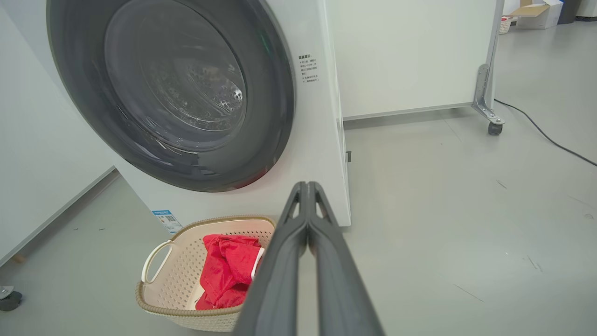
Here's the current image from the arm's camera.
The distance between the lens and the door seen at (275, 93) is 36.9 cm.
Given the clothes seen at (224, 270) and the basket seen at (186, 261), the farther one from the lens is the basket.
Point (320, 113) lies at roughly 42.2 cm from the camera.
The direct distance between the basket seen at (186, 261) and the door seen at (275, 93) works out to 45.8 cm.
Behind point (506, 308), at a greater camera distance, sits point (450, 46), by 41.6 cm.
